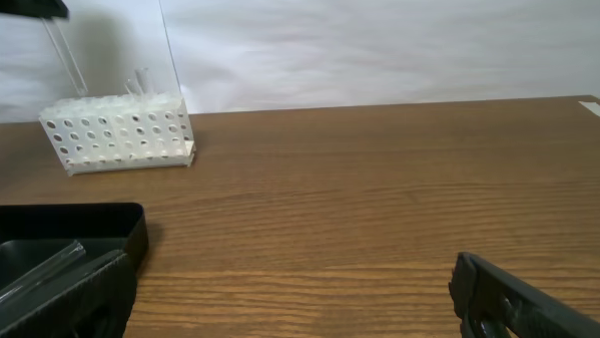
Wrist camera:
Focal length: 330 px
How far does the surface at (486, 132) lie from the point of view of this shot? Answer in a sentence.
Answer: The image puts the surface at (486, 132) at a depth of 0.524 meters.
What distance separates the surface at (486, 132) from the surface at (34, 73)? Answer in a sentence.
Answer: The distance separating the surface at (486, 132) and the surface at (34, 73) is roughly 0.790 meters.
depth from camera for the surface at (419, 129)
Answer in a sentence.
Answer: The distance from the camera to the surface at (419, 129) is 0.542 meters.
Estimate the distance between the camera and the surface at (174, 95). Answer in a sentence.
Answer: The z-distance from the camera to the surface at (174, 95) is 0.463 meters.
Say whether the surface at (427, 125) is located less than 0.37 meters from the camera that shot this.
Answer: No.
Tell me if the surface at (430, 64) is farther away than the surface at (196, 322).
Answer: Yes.
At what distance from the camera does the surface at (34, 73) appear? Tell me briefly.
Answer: The surface at (34, 73) sits 0.583 meters from the camera.
